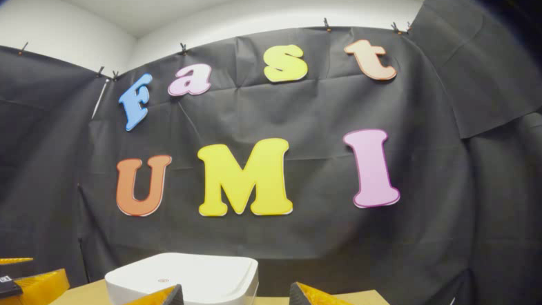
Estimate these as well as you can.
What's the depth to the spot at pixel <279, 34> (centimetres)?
97.8 centimetres.
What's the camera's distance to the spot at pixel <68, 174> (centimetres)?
78.5 centimetres.
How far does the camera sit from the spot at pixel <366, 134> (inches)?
28.3 inches.
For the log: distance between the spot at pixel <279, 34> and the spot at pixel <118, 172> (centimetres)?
112.0 centimetres.
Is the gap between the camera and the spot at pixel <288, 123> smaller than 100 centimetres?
Yes.
